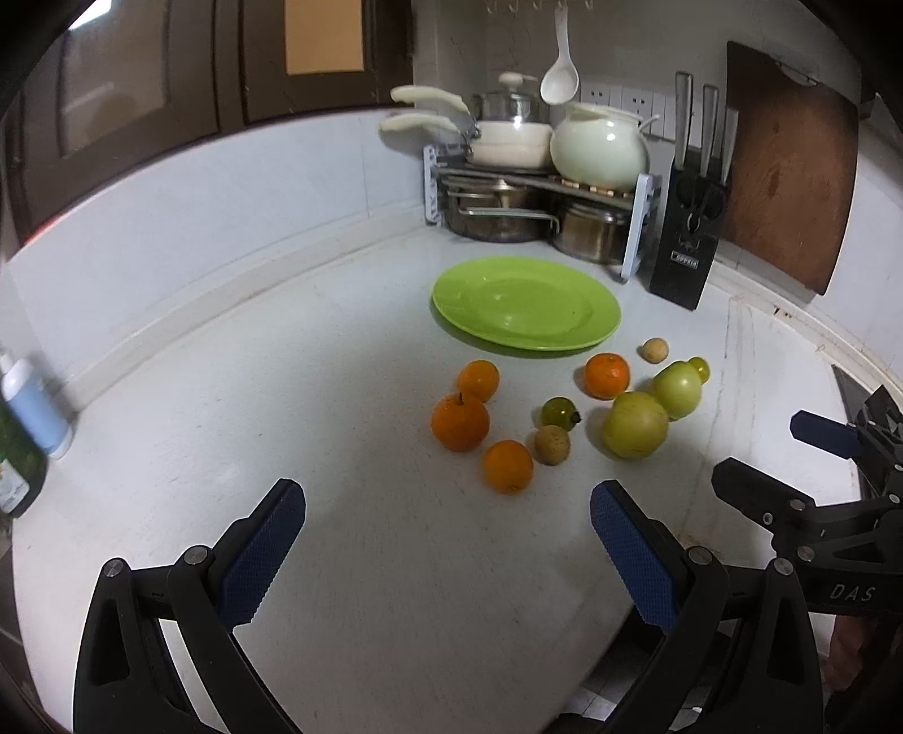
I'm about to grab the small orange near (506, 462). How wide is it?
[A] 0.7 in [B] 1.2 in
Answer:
[B]
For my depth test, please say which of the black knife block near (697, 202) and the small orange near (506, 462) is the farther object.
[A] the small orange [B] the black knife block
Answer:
[B]
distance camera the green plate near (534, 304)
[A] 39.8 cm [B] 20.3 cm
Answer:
[A]
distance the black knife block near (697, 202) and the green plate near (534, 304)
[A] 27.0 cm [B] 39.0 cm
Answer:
[A]
